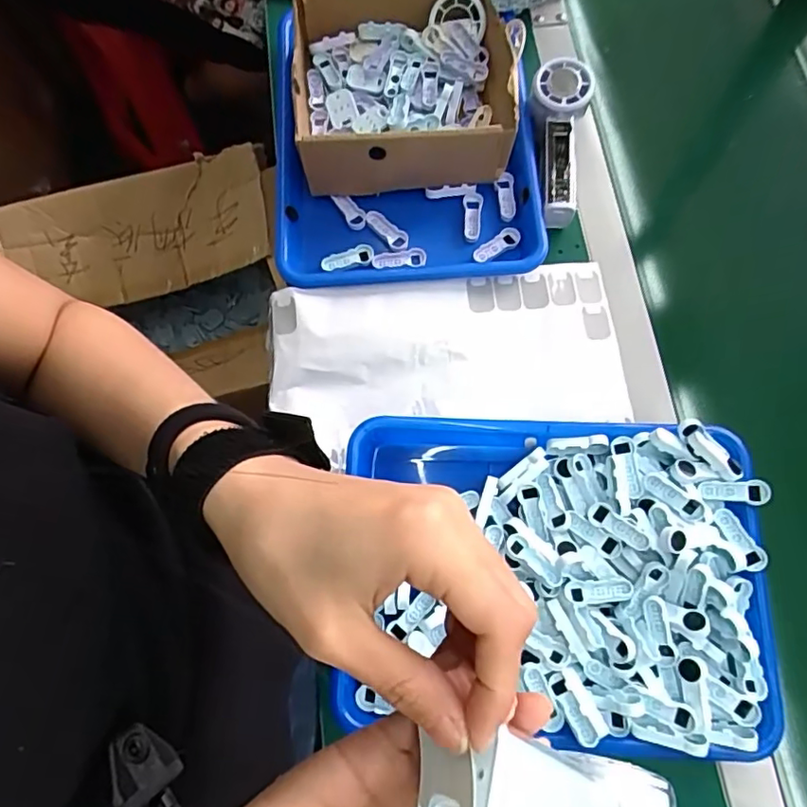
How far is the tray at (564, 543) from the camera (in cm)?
45.8
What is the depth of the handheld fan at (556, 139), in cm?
56.6
